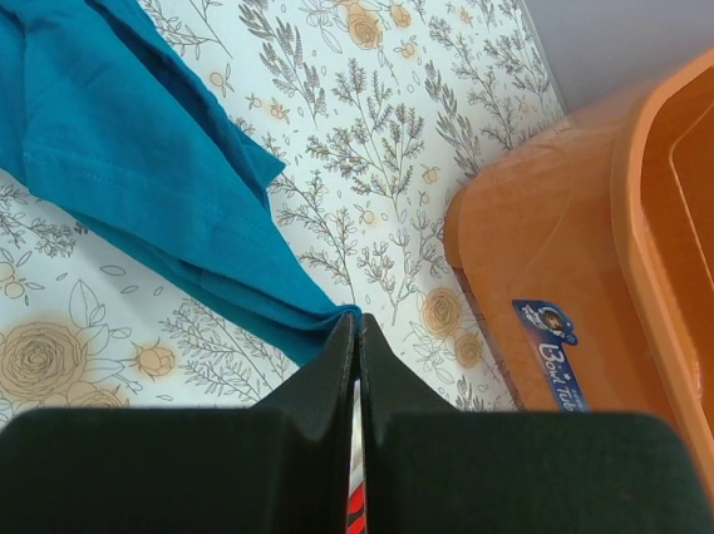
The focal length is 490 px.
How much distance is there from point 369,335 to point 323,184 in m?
0.227

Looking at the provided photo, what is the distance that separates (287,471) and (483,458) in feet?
0.053

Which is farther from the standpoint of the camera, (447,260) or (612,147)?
(447,260)

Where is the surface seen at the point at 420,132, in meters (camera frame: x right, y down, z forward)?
(0.050, -0.105, 0.382)

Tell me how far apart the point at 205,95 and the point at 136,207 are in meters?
0.073

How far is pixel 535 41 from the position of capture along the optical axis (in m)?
0.458

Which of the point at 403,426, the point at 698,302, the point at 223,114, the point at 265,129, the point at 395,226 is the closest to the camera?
the point at 403,426

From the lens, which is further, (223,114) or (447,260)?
(447,260)

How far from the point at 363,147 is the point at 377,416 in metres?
0.301

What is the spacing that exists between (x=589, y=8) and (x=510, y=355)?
32.5cm

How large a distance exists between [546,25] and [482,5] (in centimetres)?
8.0

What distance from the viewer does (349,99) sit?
0.351m

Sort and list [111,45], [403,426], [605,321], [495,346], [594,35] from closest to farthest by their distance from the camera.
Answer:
[403,426]
[111,45]
[605,321]
[495,346]
[594,35]

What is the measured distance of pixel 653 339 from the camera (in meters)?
0.246

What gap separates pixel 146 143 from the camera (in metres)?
0.204

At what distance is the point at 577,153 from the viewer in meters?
0.277

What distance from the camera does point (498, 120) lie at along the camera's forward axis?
42.6cm

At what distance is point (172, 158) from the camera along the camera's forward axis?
201 mm

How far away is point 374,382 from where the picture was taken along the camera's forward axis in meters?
0.092

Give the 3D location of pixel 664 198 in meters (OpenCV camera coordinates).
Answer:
(0.296, -0.066, 0.466)

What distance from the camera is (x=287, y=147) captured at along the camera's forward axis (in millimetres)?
326

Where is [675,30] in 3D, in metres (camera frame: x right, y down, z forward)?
(0.265, -0.197, 0.401)
